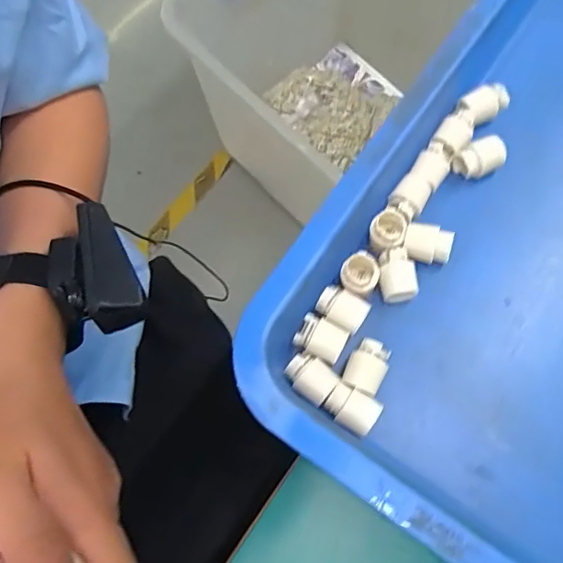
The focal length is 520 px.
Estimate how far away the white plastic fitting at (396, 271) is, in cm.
30.1
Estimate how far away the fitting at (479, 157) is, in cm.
32.4
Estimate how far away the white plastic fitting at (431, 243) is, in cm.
30.7
